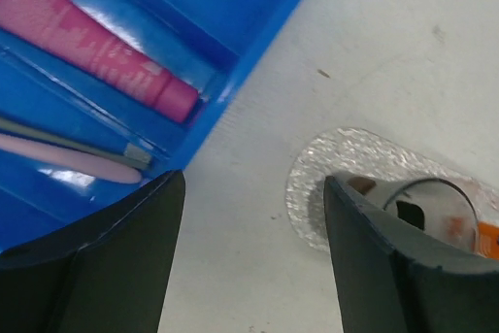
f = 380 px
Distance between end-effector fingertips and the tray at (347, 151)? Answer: It measures 21 centimeters.
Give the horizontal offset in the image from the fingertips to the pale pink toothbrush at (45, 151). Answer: Approximately 14 centimeters to the left.
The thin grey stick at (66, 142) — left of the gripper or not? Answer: Yep
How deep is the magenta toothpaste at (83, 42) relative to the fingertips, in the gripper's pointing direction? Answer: Roughly 13 centimeters.
